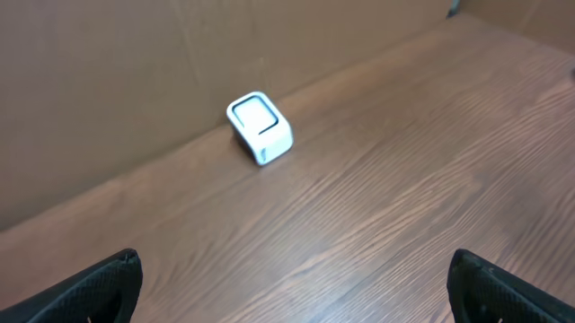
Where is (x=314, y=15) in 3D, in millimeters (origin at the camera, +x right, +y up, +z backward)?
(56, 324, -641)

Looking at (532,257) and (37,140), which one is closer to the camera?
(532,257)

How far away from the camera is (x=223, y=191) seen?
568mm

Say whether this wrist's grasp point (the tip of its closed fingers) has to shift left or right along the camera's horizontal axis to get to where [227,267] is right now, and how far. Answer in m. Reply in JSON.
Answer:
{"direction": "left", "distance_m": 0.098}

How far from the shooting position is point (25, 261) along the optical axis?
50.6cm

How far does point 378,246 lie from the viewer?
47.7cm

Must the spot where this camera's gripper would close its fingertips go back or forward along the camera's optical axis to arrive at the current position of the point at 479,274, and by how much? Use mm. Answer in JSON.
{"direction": "back", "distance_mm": 20}

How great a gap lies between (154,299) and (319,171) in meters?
0.357

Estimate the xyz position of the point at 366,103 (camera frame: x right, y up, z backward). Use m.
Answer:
(0.185, 0.141, -0.698)

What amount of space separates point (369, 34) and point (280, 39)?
27.8cm

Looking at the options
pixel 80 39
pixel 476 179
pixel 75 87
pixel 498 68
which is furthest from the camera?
pixel 498 68

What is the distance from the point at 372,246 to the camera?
1.568 feet

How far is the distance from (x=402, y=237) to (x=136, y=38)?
55.3 cm

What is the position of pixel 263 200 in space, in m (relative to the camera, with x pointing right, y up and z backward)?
(-0.047, -0.072, -0.549)

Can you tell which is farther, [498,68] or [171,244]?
[498,68]

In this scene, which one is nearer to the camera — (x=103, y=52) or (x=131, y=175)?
(x=103, y=52)

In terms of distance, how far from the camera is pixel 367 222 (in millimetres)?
504

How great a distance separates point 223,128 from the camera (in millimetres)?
681

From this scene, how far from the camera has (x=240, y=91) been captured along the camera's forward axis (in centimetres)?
66.4

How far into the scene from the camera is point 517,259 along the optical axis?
1.466ft

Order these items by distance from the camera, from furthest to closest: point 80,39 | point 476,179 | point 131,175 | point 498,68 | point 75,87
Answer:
1. point 498,68
2. point 131,175
3. point 476,179
4. point 75,87
5. point 80,39

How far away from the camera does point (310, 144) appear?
0.628 m

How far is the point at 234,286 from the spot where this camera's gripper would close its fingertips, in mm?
401

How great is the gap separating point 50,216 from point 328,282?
54.2cm

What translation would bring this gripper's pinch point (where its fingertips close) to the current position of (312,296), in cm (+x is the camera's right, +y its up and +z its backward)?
(3.6, -16.8, -34.0)

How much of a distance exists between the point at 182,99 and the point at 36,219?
14.37 inches

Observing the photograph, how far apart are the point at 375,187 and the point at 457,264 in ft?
1.571
